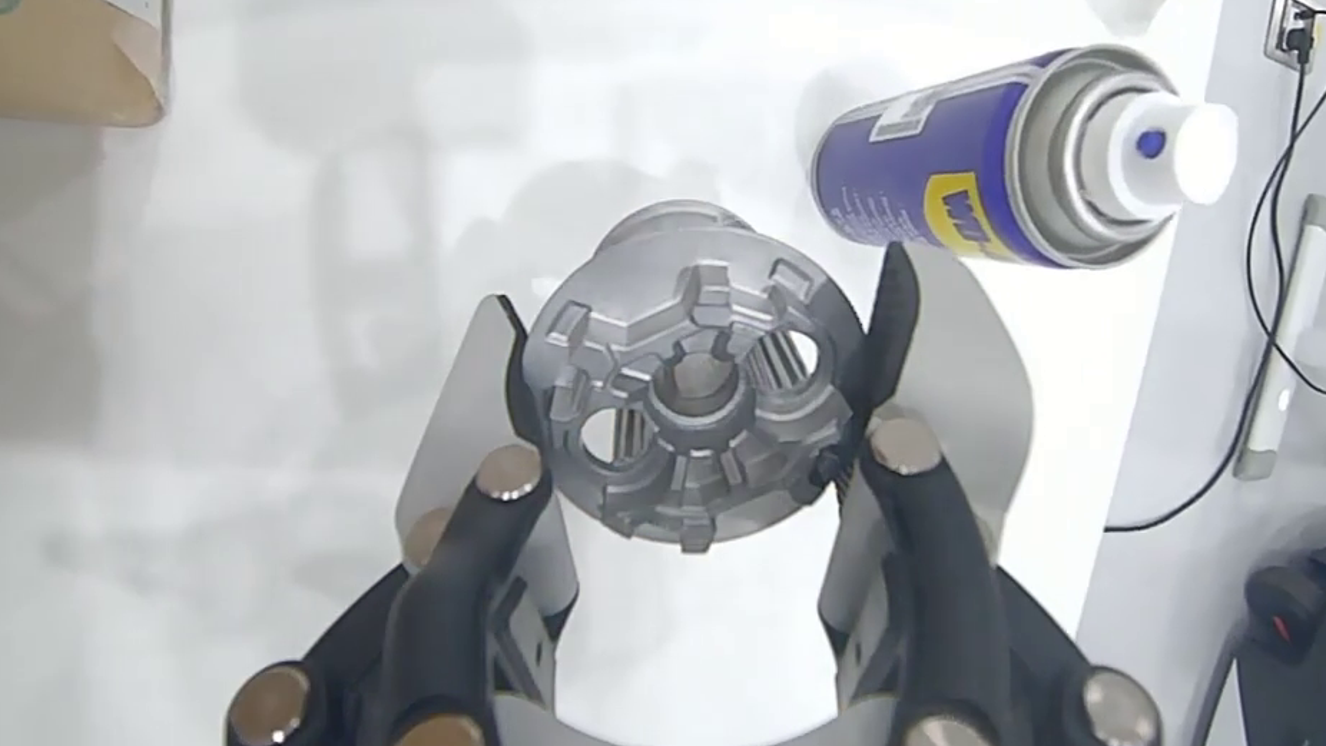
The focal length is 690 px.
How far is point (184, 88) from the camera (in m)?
0.170
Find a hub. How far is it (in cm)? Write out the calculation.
Pixel: (690, 427)
Edge pixels: (579, 511), (810, 262)
Size in the image = √((810 - 579)² + (511 - 262)²) = 340 px
True size ≈ 5.4 cm
Depth = focal length × true size / size in the image = 690 × 5.4 / 340 = 11.0 cm
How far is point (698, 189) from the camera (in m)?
0.209
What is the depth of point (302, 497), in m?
0.192
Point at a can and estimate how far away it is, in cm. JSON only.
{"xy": [974, 176], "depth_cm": 13.9}
